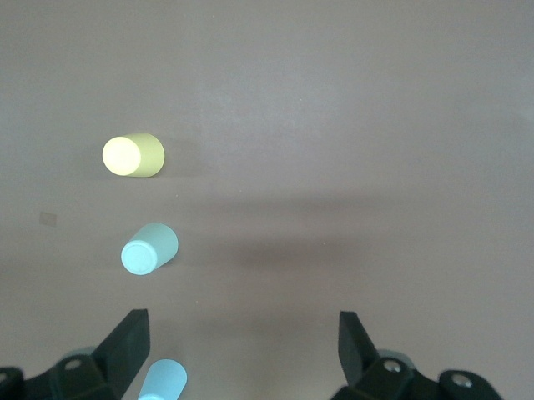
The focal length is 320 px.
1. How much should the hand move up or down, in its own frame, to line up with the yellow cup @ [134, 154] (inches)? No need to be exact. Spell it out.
up four inches
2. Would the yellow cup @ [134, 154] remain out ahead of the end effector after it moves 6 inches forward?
yes
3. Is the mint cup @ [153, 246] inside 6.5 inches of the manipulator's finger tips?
no
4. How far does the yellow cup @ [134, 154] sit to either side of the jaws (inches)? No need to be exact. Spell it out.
left seven inches
